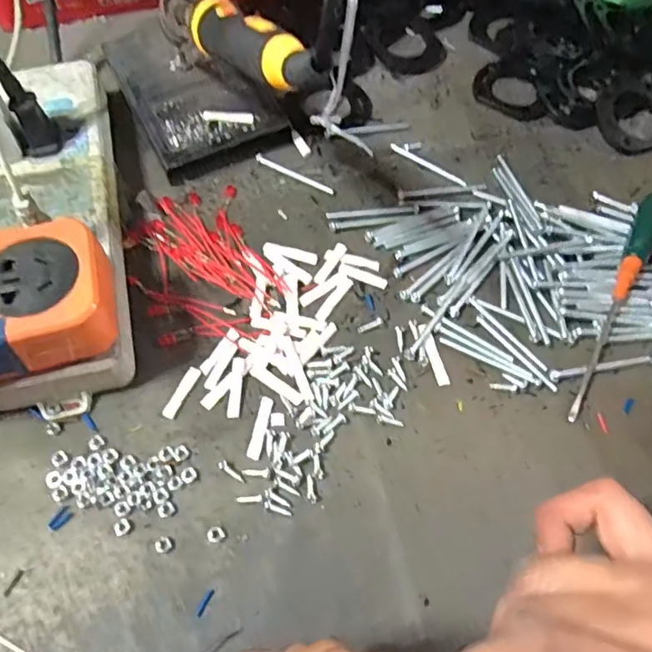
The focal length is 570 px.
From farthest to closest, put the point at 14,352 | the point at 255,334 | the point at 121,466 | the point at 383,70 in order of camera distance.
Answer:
the point at 383,70 > the point at 255,334 > the point at 121,466 > the point at 14,352

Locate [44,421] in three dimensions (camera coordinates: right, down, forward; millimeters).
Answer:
(-143, 49, 288)

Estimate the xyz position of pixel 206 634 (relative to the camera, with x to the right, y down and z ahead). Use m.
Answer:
(-0.051, 0.133, 0.240)

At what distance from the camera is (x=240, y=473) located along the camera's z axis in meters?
0.275

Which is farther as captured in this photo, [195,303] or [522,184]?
[522,184]

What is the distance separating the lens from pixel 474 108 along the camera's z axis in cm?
40.7

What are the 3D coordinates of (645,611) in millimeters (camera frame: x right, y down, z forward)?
(85, 76, 148)

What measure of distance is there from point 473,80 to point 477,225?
13.8 cm

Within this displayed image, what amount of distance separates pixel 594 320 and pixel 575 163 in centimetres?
12.5

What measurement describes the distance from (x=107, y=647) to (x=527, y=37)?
468 mm

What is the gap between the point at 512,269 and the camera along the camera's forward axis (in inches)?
13.18

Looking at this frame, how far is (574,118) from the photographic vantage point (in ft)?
1.309

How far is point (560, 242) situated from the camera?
34.2 centimetres

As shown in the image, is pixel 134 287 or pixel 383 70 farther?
pixel 383 70

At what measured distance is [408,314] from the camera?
321 millimetres

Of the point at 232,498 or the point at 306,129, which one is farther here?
the point at 306,129

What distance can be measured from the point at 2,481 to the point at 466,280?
264 mm

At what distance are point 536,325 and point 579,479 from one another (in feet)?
0.279

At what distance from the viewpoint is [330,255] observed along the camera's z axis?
1.115 feet

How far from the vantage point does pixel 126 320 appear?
0.305 m

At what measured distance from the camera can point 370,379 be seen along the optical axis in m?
0.300

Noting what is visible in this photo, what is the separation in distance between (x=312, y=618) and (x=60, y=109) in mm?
327

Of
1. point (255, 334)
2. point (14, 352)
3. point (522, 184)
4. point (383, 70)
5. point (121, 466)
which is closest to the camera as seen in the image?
point (14, 352)
